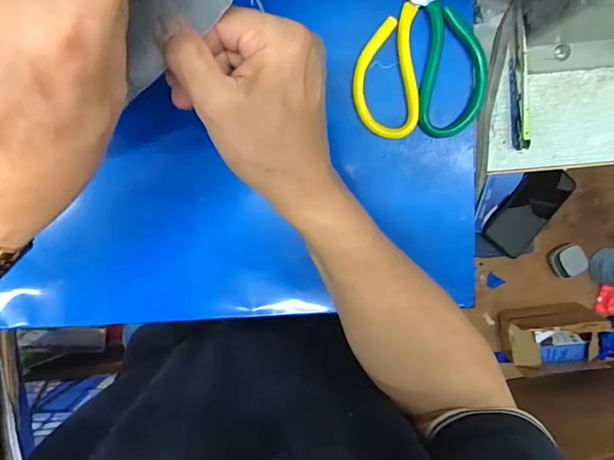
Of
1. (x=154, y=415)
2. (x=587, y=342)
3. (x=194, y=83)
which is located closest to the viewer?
(x=194, y=83)

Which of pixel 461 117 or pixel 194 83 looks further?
pixel 461 117

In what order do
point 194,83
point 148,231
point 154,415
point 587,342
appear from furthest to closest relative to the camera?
point 587,342 > point 148,231 > point 154,415 > point 194,83

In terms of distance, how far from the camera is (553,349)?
755 millimetres

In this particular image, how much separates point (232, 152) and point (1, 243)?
4.52 inches

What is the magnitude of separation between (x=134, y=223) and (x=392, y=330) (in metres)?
0.267

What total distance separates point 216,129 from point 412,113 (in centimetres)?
19.4

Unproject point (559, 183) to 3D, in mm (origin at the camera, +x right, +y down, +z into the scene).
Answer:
(522, -95, 903)

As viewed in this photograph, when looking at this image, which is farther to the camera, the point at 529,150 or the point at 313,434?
the point at 529,150

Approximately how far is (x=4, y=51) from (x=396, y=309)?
9.61 inches

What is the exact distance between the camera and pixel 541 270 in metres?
0.793

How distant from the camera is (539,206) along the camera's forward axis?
962mm

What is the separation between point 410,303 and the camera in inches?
11.51

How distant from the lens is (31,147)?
6.68 inches

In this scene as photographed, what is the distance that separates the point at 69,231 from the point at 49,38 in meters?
0.322

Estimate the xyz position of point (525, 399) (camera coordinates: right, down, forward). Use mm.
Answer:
(365, 282, 720)

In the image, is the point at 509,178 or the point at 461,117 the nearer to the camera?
the point at 461,117

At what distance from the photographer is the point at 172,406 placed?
309 mm

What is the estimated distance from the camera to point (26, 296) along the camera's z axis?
1.458 feet

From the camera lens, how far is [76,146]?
0.581ft

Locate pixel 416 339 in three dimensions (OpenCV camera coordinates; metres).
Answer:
(0.077, 0.077, 0.307)

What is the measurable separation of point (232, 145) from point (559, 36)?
0.305m

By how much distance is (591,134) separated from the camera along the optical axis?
1.316 ft
